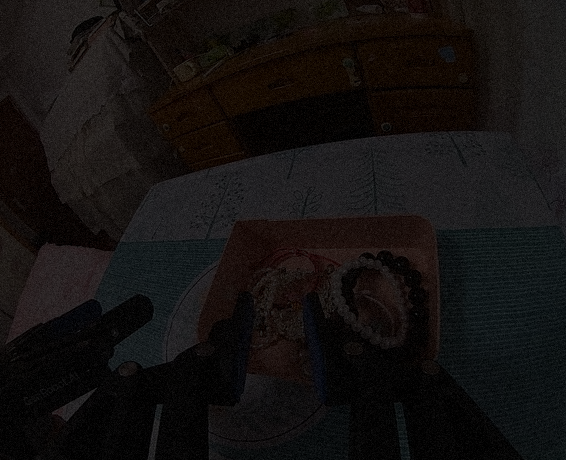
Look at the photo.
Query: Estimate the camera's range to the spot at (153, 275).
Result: 326 mm
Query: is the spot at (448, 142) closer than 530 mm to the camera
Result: Yes
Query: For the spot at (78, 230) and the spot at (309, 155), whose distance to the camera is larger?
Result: The spot at (78, 230)
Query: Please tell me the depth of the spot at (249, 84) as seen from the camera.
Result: 727 mm
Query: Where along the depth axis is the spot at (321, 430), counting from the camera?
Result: 146 mm
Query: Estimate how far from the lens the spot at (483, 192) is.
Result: 209 mm
